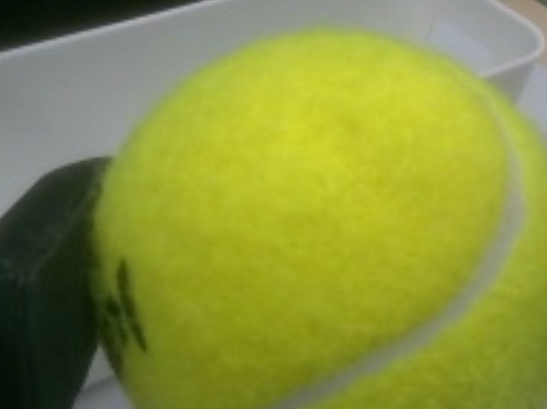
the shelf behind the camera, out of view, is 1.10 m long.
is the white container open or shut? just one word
open
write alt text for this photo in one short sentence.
a close-up of a yellow-green tennis ball with a white container behind it.
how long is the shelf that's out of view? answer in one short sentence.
the shelf is 1.10 m long.
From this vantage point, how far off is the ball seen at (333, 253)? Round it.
roughly 0.06 m
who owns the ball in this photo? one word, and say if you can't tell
unknown
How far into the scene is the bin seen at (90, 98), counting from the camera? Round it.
roughly 0.25 m
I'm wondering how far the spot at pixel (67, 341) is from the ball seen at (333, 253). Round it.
roughly 0.03 m
